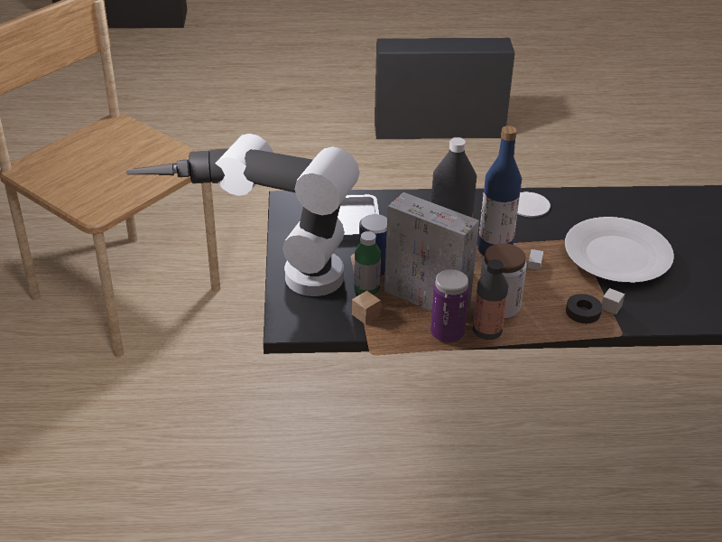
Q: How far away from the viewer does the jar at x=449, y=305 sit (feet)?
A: Roughly 6.6 feet.
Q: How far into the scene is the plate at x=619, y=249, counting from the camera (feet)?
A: Roughly 7.6 feet.
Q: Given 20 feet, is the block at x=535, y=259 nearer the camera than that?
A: Yes.
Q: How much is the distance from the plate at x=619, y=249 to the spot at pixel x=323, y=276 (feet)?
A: Roughly 2.2 feet.
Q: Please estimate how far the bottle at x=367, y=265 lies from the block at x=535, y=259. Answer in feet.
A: Roughly 1.2 feet.
